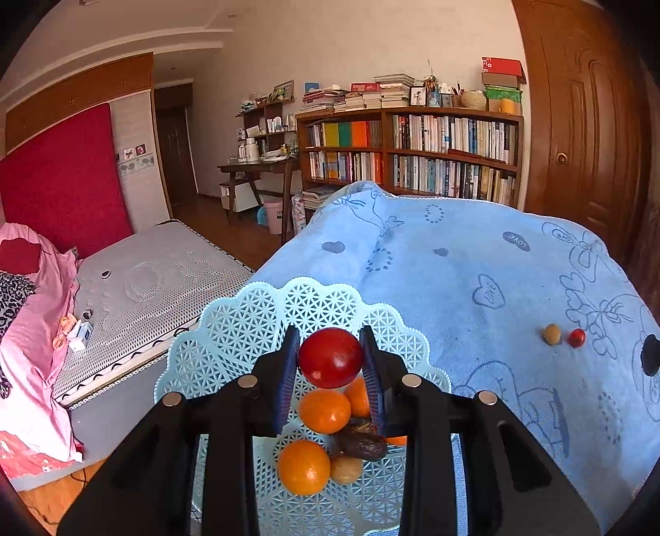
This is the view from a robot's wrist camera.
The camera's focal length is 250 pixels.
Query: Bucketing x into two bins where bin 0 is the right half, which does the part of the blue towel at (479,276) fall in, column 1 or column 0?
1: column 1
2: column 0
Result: 2
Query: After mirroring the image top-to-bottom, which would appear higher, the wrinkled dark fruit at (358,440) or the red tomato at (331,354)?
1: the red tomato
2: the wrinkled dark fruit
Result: 2
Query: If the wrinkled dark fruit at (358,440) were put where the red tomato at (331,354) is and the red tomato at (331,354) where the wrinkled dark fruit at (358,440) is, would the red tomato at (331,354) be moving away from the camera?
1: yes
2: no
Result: 1
